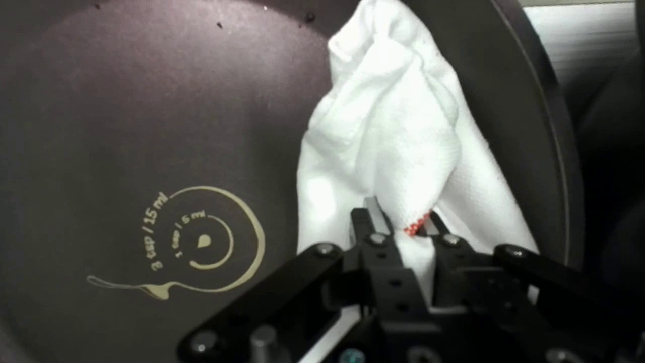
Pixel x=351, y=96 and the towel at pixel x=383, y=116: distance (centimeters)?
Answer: Close to 1.6 centimeters.
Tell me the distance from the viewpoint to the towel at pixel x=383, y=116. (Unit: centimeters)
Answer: Around 14.5 centimeters.
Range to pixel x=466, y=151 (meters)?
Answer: Roughly 0.152 meters.
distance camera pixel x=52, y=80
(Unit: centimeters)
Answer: Around 17.1 centimeters.
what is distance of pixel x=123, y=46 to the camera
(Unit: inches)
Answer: 6.6 inches or so.
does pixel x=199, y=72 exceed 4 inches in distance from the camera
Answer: yes
